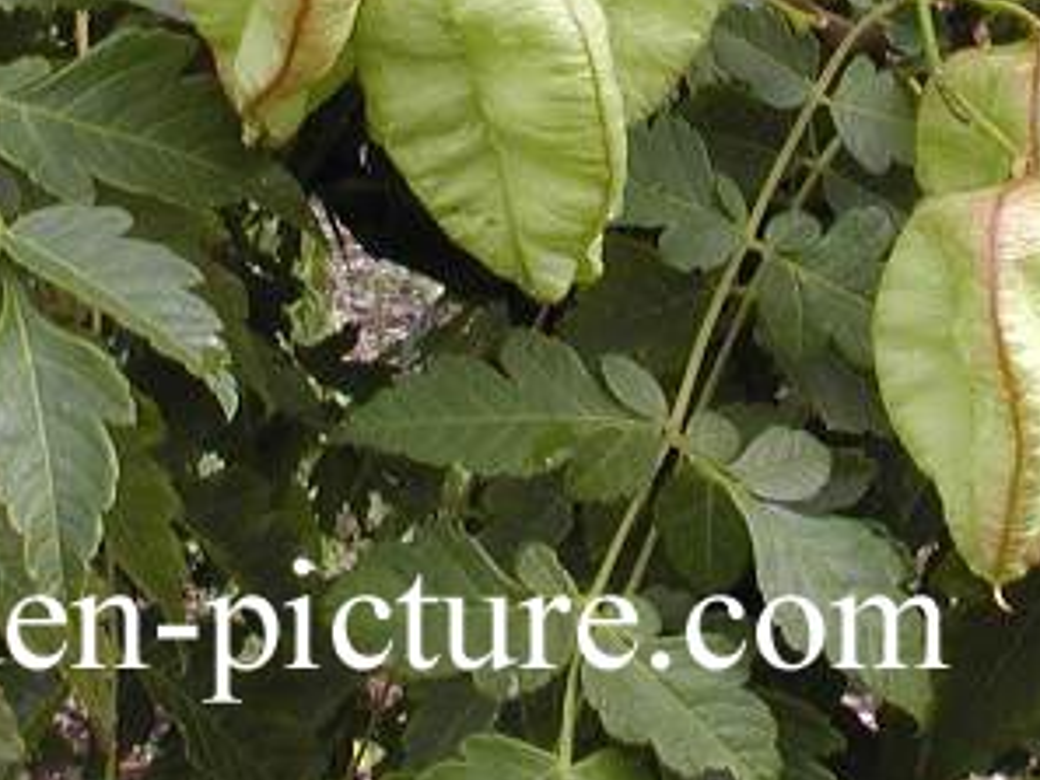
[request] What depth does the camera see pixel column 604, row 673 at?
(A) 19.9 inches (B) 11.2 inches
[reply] (A) 19.9 inches
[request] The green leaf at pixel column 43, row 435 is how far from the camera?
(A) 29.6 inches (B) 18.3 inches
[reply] (B) 18.3 inches
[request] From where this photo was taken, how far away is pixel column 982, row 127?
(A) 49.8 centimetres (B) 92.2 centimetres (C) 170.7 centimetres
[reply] (A) 49.8 centimetres
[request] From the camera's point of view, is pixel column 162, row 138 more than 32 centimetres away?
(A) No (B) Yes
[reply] (B) Yes
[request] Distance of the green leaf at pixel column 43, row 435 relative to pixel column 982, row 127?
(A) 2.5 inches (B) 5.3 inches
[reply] (B) 5.3 inches
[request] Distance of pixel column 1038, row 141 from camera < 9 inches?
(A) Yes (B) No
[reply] (B) No
